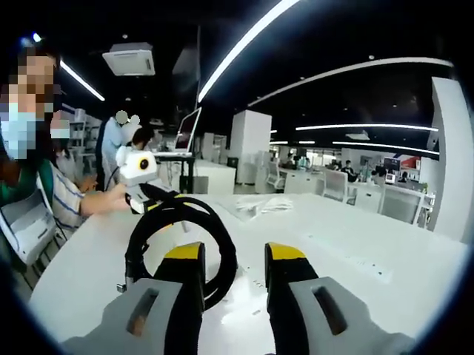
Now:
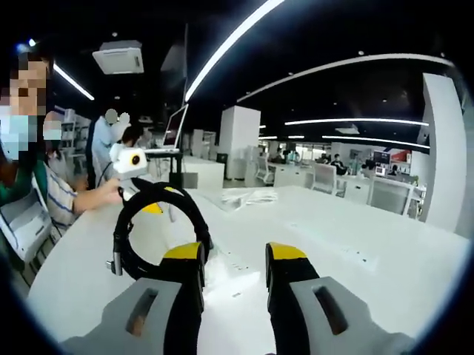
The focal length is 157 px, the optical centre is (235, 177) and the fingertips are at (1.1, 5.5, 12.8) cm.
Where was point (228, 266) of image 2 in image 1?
[248, 282]
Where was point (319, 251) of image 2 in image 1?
[335, 263]
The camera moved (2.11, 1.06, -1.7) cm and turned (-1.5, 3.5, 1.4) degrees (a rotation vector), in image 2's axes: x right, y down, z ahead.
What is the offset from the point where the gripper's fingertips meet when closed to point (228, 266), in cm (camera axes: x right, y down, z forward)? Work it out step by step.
In image 1: (248, 282)
Lens distortion: too large to triangulate
Depth by eye: about 23.4 cm
Right of the camera: about -1.3 cm
Down from the camera: about 15.1 cm
From the fingertips = (right, down, depth) - fingertips = (-1.3, 15.1, 23.4) - (1.1, 5.5, 12.8) = (-2.4, 9.6, 10.6) cm
If I closed now, would that point be between the fingertips? no
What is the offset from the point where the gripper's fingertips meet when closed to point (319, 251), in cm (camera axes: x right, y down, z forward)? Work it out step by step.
In image 1: (335, 263)
Lens distortion: too large to triangulate
Depth by eye: about 28.7 cm
Right of the camera: about 18.7 cm
Down from the camera: about 16.5 cm
From the fingertips = (right, down, depth) - fingertips = (18.7, 16.5, 28.7) - (1.1, 5.5, 12.8) = (17.6, 11.0, 15.9) cm
If I closed now, would that point be between the fingertips? no
